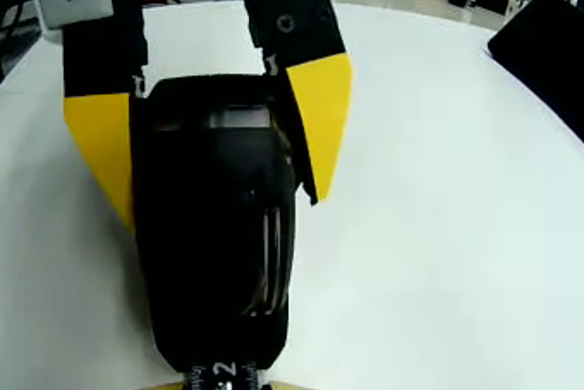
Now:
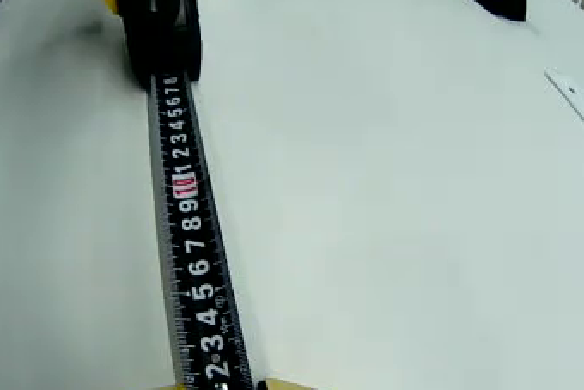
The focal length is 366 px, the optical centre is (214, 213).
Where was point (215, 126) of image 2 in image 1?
out of view
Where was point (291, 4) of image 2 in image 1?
[403, 172]
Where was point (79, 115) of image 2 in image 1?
[77, 387]
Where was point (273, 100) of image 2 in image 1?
out of view
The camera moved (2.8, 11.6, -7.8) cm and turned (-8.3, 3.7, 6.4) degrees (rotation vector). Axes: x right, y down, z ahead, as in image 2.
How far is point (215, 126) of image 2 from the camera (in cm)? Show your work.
In image 1: out of view, so can't triangulate
Depth ≈ 19.4 cm
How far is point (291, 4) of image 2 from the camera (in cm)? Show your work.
In image 1: (403, 172)
Lens distortion: too large to triangulate
Depth ≈ 27.2 cm
